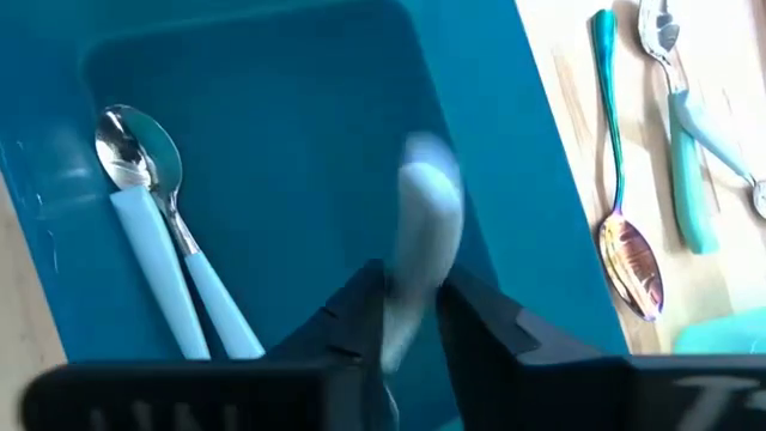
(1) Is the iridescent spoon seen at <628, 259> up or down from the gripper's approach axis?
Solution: Down.
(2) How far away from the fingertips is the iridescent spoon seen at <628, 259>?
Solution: Roughly 181 millimeters.
